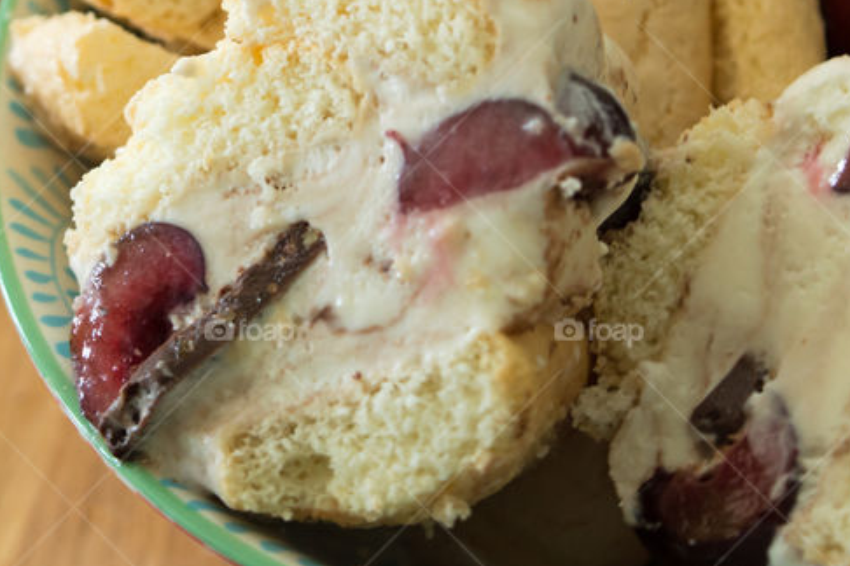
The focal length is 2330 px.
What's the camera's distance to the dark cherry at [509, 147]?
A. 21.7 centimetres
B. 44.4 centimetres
A. 21.7 centimetres
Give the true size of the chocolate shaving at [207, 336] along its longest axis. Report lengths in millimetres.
28 millimetres
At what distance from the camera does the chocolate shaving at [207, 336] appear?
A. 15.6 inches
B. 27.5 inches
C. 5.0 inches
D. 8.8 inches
D. 8.8 inches
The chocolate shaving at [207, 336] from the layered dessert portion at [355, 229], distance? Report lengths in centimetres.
1.7 centimetres
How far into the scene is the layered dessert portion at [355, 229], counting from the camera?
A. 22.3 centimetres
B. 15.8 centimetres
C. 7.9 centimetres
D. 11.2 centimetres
A. 22.3 centimetres
